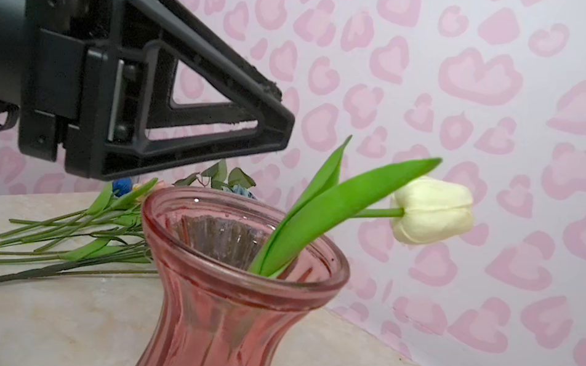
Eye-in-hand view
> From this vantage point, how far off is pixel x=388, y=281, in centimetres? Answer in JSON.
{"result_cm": 64.5}
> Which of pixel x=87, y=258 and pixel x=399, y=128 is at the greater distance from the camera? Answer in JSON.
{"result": "pixel x=399, y=128"}
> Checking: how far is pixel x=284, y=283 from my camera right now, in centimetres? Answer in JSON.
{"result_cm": 15.2}
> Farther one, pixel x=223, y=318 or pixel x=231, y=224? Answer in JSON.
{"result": "pixel x=231, y=224"}
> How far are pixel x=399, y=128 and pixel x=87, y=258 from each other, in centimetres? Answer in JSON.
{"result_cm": 47.3}
